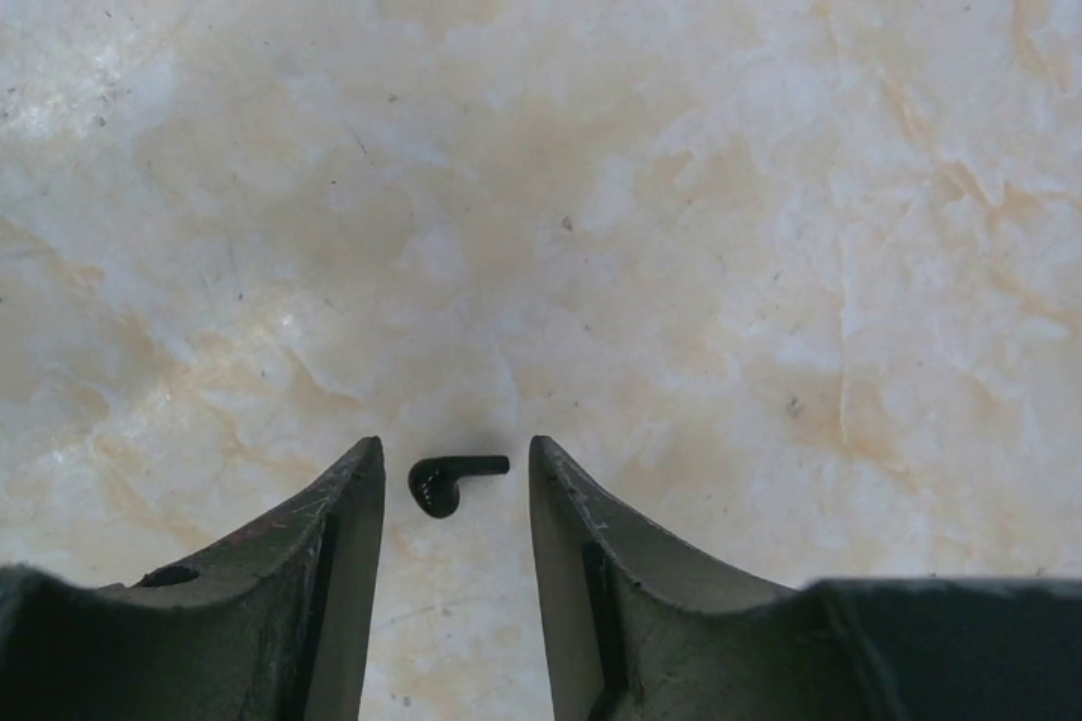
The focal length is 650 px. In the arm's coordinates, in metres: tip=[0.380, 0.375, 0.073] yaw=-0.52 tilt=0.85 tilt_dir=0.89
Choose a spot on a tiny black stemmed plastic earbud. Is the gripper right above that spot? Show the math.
Tiny black stemmed plastic earbud: at (435, 473)
Spot straight below the gripper: (428, 424)
Offset right in the picture ≈ 0.002 m
Offset up in the picture ≈ -0.015 m
Picture right, in the arm's axes = (cos(yaw), sin(yaw)) = (cos(-0.52), sin(-0.52)) = (0.868, -0.497)
Picture up, in the arm's axes = (-sin(yaw), cos(yaw)) = (0.497, 0.868)
Move = offset right × picture right + offset up × picture up = 0.002 × (0.868, -0.497) + (-0.015) × (0.497, 0.868) = (-0.006, -0.014) m
Target = tip + move = (0.380, 0.375) + (-0.006, -0.014) = (0.374, 0.361) m
Length of the move = √((-0.006)² + (-0.014)²) = 0.015 m
Lined up (within 0.02 m)? 0.015 < 0.02, so yes
